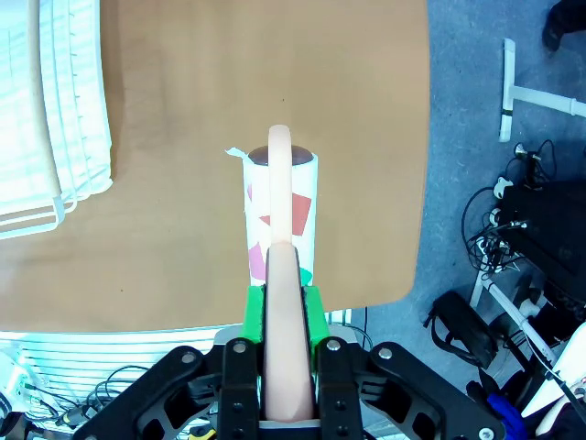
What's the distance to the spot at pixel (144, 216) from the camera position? 41.5 centimetres
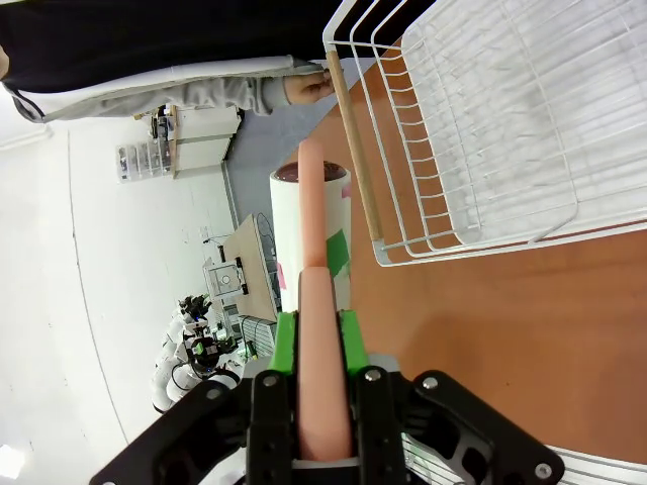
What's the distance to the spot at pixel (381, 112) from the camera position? 56.5 centimetres
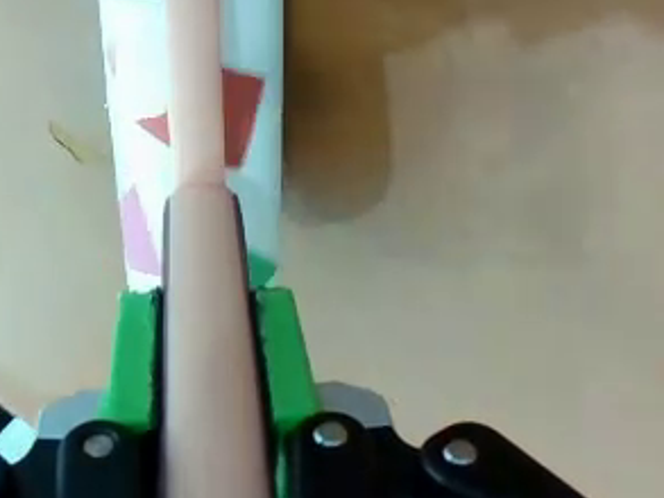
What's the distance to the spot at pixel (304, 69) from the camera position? 22.9 centimetres
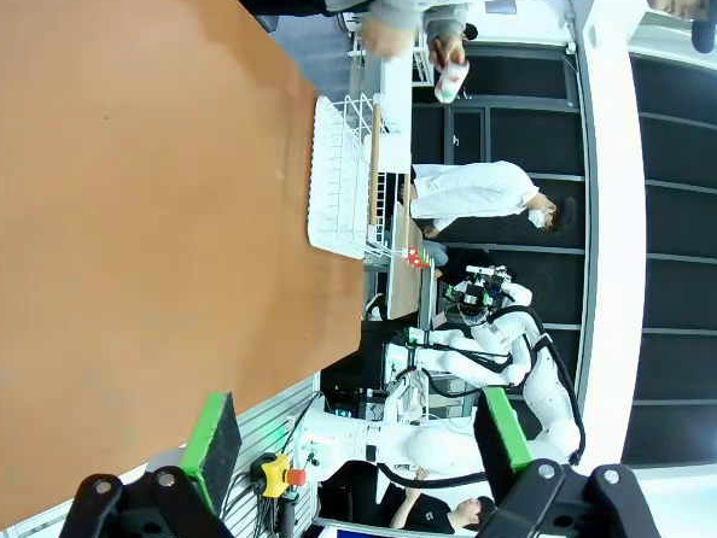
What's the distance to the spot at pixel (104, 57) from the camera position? 32.0 centimetres
